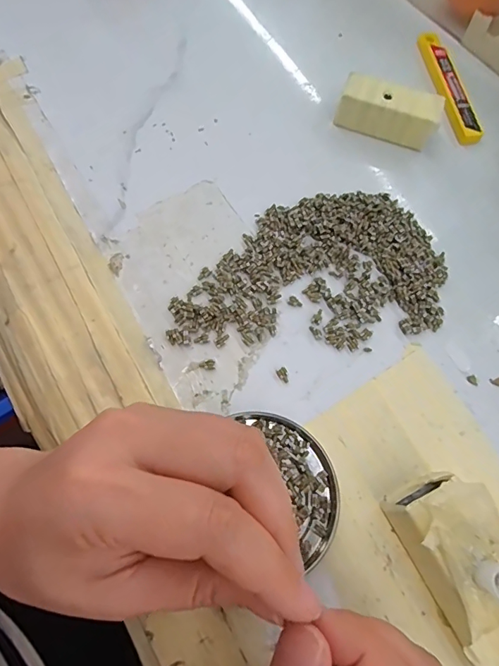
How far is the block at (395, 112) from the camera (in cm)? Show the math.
Edges: (340, 97), (439, 126)
Actual size: about 7.0 cm
Size in the image = sqrt((439 - 340)^2 + (126 - 97)^2) = 103 px
Focal length: about 450 px
Distance from the camera = focal length * actual size / size in the image = 450 * 7.0 / 103 = 30.6 cm
